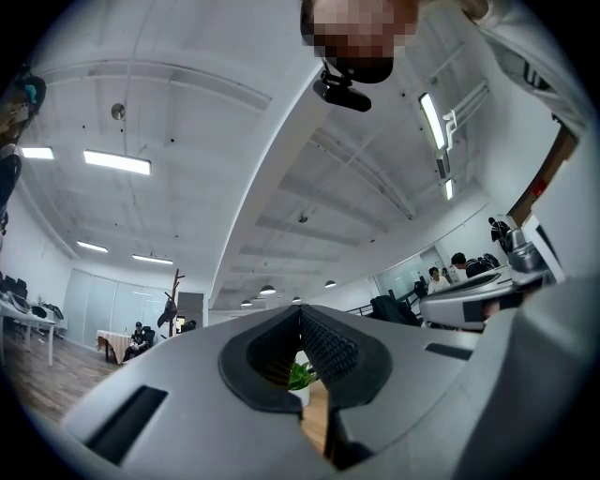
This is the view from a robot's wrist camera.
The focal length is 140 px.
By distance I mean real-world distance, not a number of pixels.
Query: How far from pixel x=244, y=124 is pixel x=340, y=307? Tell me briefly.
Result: Just about 7.65 metres.
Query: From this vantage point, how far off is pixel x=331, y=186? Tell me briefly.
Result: Roughly 2.93 metres.
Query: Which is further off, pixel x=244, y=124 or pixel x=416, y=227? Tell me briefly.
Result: Pixel x=416, y=227, it's more distant.
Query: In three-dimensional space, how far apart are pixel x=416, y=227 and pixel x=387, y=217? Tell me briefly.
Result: Estimated: 1.79 metres.
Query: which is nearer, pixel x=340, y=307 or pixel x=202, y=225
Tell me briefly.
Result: Pixel x=202, y=225 sits closer.
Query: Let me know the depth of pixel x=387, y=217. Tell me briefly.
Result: Roughly 4.47 metres.
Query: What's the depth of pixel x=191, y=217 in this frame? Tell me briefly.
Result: Maybe 2.81 metres.
